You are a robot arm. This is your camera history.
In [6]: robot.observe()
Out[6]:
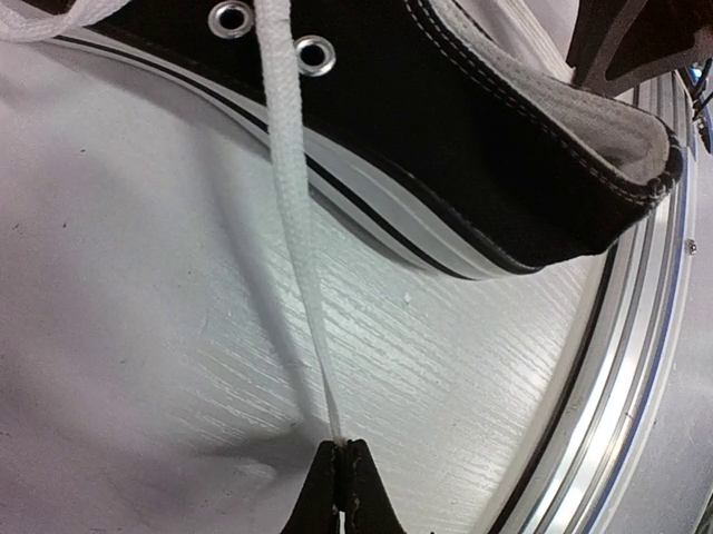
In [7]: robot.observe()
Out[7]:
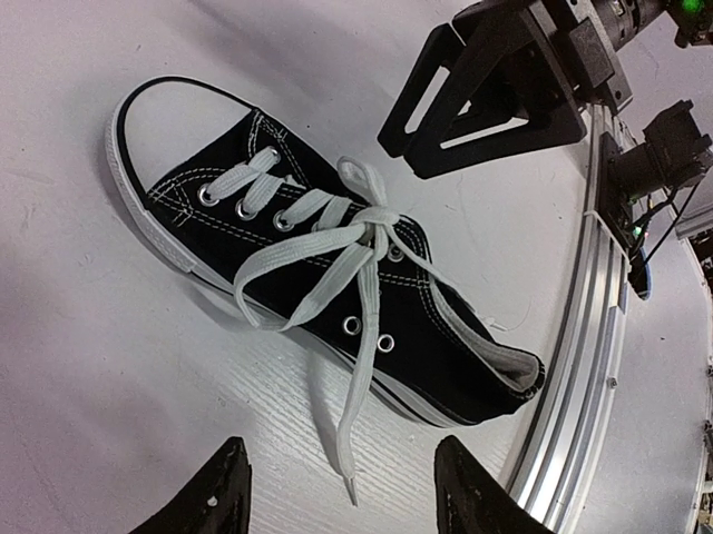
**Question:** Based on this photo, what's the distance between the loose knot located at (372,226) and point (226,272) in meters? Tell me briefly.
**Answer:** Looks like 0.064 m.

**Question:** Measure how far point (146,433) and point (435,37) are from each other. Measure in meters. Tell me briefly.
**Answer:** About 0.227 m.

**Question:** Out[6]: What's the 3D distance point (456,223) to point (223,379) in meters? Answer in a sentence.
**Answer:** I'd say 0.067 m.

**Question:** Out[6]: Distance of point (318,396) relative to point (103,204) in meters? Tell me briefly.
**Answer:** Roughly 0.074 m.

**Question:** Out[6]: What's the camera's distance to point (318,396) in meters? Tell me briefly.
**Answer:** Roughly 0.097 m.

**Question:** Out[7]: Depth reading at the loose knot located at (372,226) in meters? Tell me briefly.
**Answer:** 0.158 m, roughly.

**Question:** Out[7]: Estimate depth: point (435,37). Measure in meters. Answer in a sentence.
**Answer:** I'd estimate 0.159 m.

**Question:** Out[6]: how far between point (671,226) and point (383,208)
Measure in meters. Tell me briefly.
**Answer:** roughly 0.208 m

